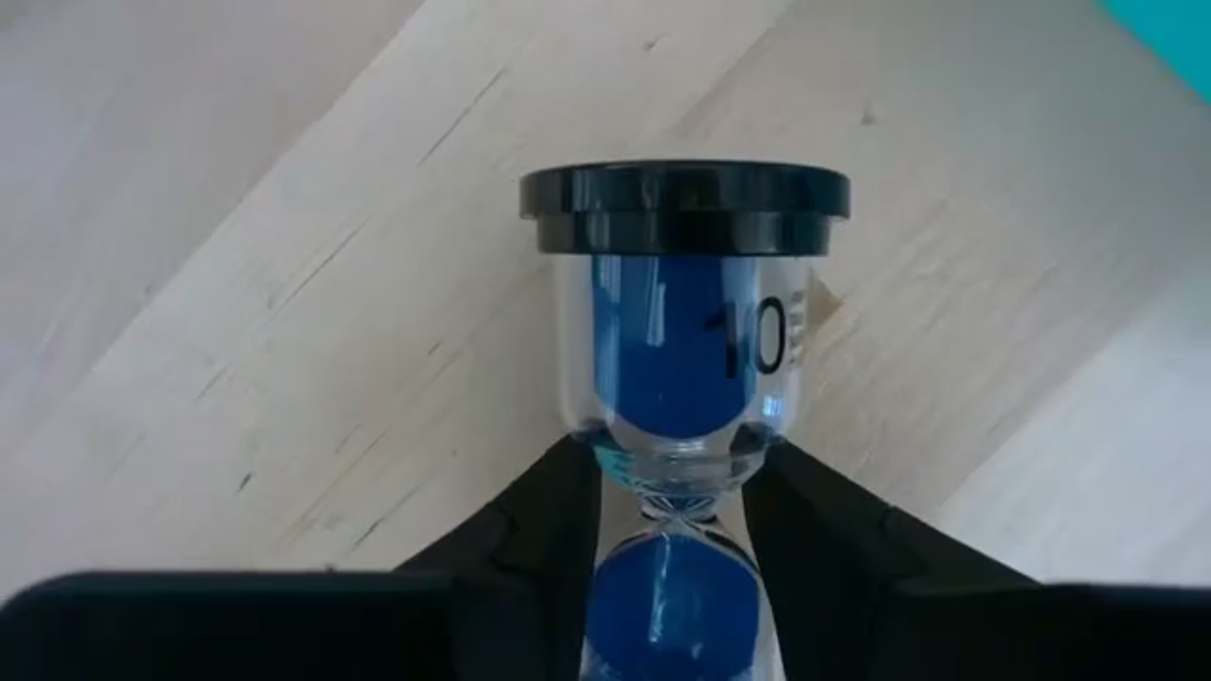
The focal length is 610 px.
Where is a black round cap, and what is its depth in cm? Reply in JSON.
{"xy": [625, 207], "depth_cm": 7.7}
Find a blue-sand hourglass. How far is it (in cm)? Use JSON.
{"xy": [684, 237], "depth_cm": 7.7}
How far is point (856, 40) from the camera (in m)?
0.114
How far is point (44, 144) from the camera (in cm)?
10.6
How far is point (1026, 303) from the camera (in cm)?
12.3
